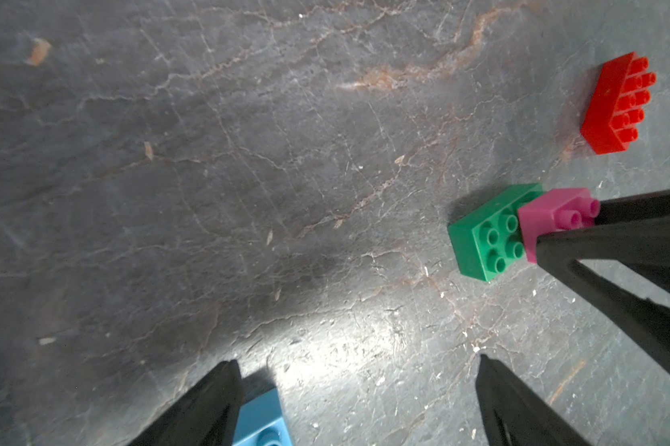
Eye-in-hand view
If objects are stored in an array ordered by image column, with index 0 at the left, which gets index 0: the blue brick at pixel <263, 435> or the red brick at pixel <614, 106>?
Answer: the blue brick
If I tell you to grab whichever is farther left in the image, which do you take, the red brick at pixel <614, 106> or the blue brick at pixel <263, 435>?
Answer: the blue brick
